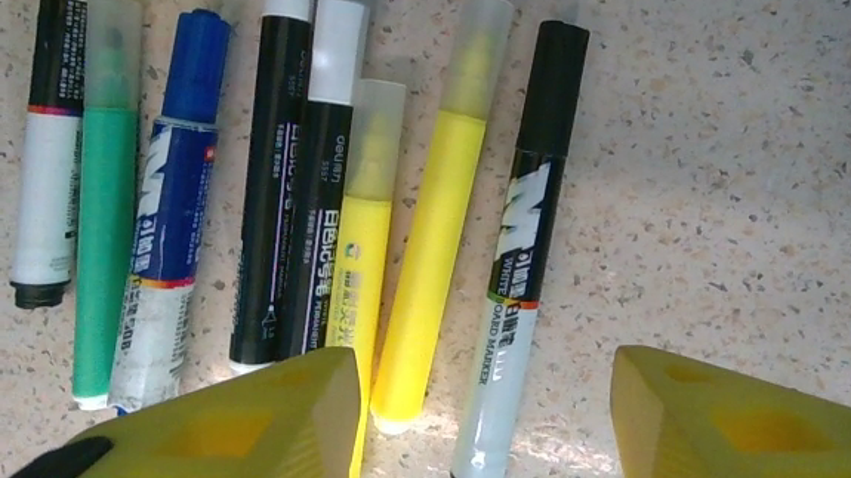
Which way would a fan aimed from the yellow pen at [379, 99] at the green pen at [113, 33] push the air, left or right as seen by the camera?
left
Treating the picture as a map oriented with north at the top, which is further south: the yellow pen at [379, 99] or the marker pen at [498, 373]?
the marker pen
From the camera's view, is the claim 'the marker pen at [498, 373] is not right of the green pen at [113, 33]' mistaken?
yes
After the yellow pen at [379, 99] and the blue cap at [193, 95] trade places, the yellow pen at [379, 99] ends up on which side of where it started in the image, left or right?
left
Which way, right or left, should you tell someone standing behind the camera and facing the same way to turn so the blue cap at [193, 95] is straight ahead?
left
